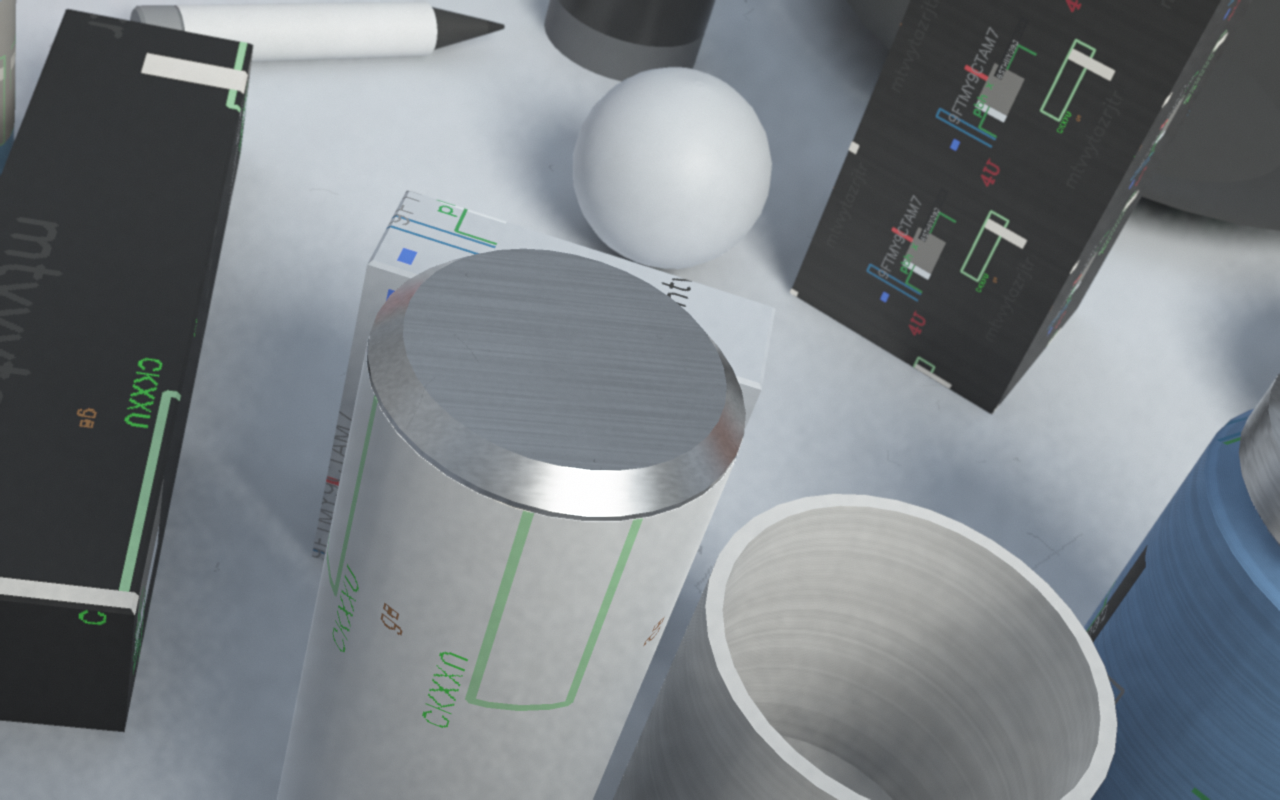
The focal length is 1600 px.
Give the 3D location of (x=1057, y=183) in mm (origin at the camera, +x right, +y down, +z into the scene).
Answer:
(108, -56, 415)

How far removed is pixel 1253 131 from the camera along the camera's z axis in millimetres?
636

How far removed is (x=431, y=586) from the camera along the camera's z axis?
0.214 metres

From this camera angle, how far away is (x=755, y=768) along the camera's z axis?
0.257m

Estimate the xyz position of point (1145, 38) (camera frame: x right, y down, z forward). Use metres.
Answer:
(0.122, -0.087, 0.386)

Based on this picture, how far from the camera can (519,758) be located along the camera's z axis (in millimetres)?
235

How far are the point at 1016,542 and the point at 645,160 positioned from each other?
0.141m

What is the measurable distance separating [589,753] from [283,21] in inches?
12.24

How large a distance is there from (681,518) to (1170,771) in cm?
14.7

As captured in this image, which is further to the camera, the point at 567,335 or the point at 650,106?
the point at 650,106

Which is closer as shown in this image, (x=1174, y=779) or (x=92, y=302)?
(x=1174, y=779)

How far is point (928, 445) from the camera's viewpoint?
1.449 feet

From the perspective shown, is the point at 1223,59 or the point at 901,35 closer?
the point at 901,35

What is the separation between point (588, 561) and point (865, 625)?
0.129 metres

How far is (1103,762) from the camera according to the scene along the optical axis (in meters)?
0.269

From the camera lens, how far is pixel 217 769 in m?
0.310

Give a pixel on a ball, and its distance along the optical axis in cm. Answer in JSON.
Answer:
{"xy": [671, 168], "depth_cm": 43.0}

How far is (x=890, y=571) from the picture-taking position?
31.2cm
